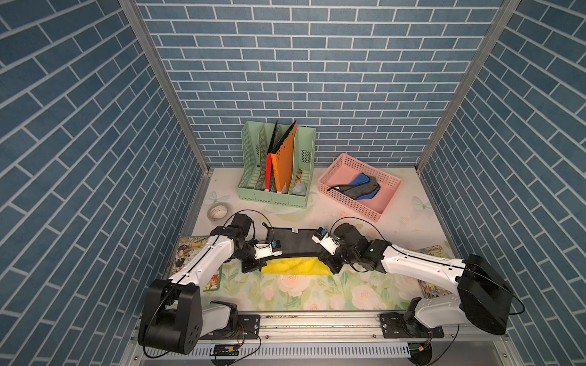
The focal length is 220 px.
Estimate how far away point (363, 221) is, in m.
0.77
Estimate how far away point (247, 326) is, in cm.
74.5
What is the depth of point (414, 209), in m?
1.07
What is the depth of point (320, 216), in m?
1.04
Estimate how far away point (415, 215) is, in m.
1.06
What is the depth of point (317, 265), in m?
0.83
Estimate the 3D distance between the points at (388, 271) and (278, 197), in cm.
57.1
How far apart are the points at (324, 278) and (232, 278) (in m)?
0.35
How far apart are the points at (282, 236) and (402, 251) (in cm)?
52.2
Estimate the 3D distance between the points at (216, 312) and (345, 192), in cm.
70.4
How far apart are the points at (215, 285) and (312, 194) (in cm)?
57.0
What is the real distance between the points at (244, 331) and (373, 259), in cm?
49.3
